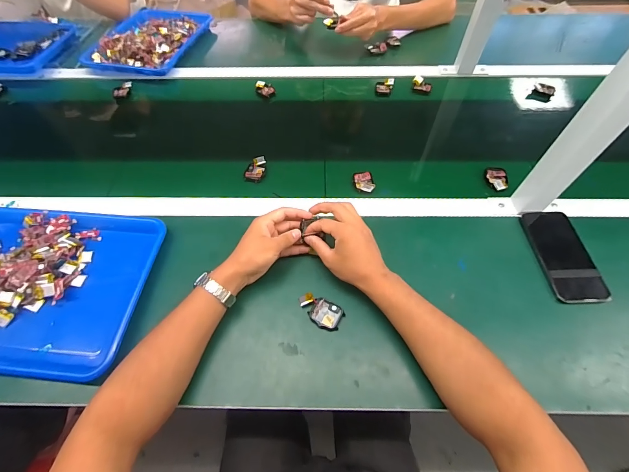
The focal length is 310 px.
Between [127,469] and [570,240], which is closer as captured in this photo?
[127,469]

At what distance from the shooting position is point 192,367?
39.4cm

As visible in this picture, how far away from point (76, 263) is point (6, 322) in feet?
0.367

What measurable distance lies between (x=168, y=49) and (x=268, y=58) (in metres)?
0.256

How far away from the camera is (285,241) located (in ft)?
1.483

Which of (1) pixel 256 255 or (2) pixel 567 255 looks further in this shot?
(2) pixel 567 255

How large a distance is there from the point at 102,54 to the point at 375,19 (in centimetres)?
67.6

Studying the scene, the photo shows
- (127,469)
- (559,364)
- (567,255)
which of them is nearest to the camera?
(127,469)

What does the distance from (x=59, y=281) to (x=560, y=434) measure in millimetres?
661

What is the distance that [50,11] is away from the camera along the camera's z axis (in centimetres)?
98.0

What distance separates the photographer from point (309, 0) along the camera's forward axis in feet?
2.400

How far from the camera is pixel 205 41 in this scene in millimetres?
896

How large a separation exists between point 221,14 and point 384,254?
2116 millimetres

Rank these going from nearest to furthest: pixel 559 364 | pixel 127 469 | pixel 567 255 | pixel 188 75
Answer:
pixel 127 469 → pixel 559 364 → pixel 567 255 → pixel 188 75

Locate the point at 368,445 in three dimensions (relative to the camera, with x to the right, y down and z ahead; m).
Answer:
(0.097, 0.373, 0.554)

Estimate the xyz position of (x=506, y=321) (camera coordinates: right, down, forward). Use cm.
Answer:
(28.1, 12.5, 45.4)

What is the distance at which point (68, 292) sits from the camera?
46.6cm

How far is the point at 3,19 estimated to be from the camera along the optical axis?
0.944 meters

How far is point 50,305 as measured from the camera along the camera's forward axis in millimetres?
454

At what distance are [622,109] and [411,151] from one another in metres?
0.895

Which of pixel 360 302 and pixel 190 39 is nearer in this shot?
pixel 360 302

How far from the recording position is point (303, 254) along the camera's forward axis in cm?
50.3

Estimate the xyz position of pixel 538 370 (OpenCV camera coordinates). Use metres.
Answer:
(0.301, 0.181, 0.418)
